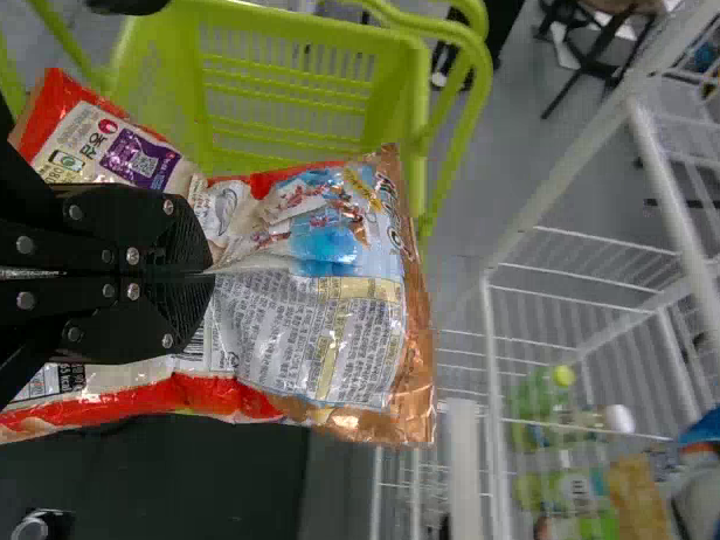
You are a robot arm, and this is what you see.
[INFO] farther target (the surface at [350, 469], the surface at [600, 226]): The surface at [600, 226]
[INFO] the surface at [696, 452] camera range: 0.4 metres
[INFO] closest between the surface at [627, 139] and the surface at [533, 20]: The surface at [627, 139]
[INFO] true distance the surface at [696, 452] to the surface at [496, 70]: 2.0 metres
